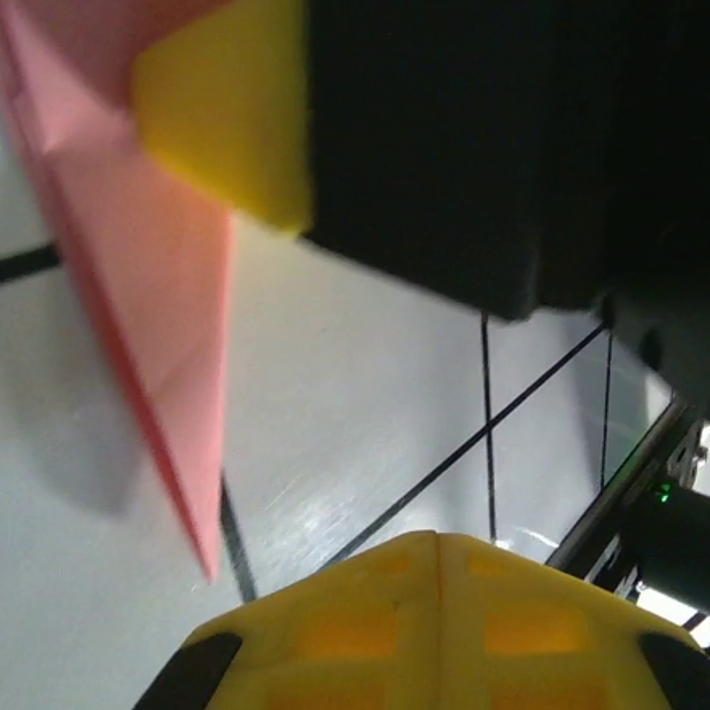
Operator: How far must the arm move sideways so the gripper is aligned with the paper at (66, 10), in cm? A rough figure will do.
Robot: left 5 cm
Operator: Going 5.7 cm along the direction the fingers point: short of the paper still? (yes/no)
Robot: no
Operator: on the wrist cam picture how far up or down is the paper from where the fingers aim
Answer in cm. A rough figure will do.
Robot: up 7 cm
